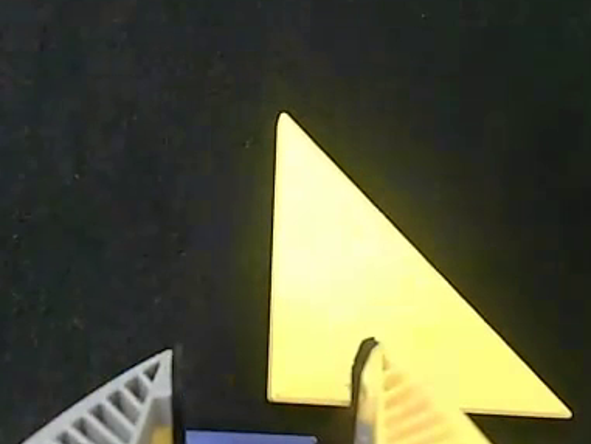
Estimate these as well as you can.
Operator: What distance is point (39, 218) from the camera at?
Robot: 17.1 centimeters
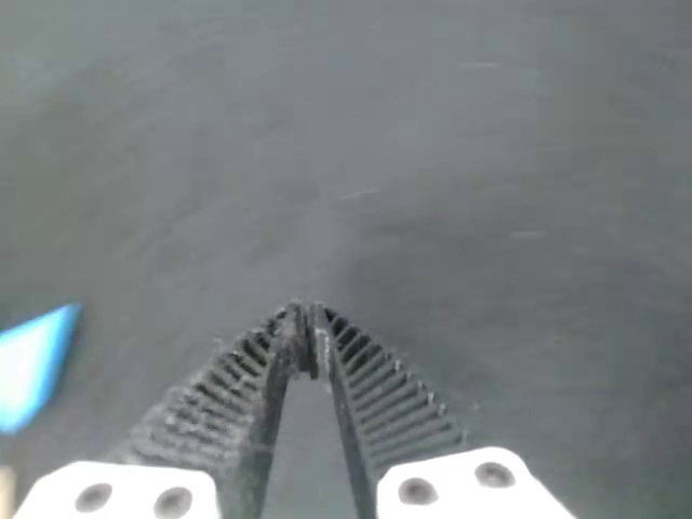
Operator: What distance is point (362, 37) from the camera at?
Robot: 14.1 centimeters
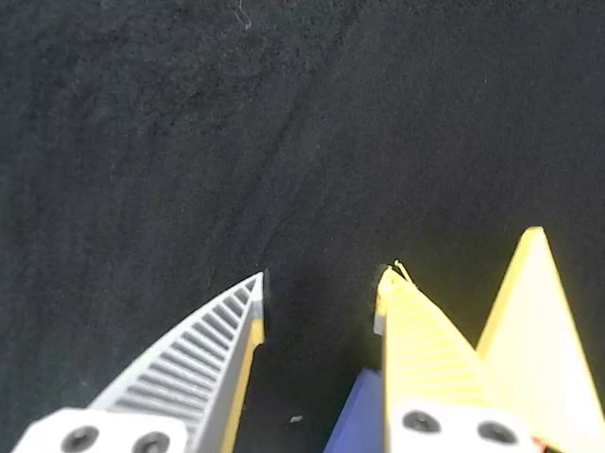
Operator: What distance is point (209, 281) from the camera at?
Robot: 14.8 centimeters
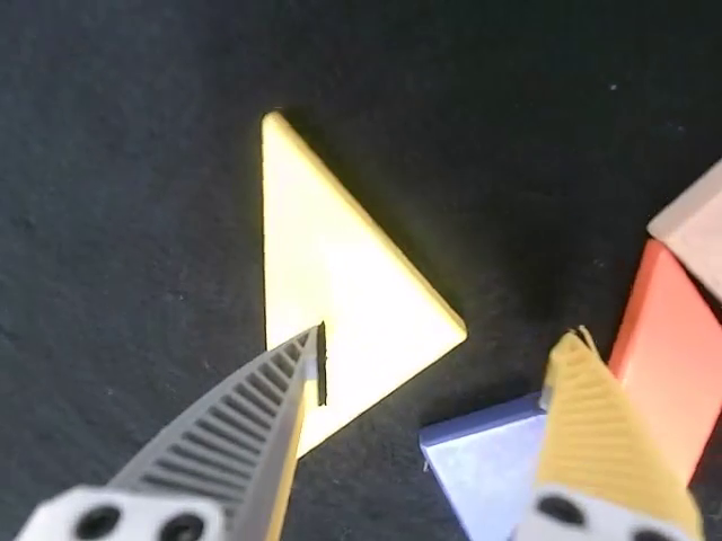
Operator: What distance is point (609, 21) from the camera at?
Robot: 10.8 centimeters
